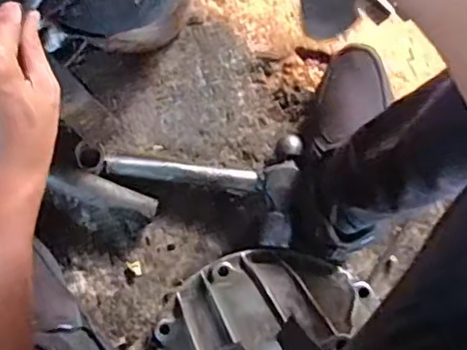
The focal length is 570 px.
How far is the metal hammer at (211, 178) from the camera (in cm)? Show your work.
Opposite edges: (76, 161), (302, 151)
Real size across the view ~ 28.4 cm
Apparent size = sqrt((302 - 76)**2 + (161 - 151)**2) = 226 px
Depth = focal length * real size / apparent size = 570 * 28.4 / 226 = 71.6 cm
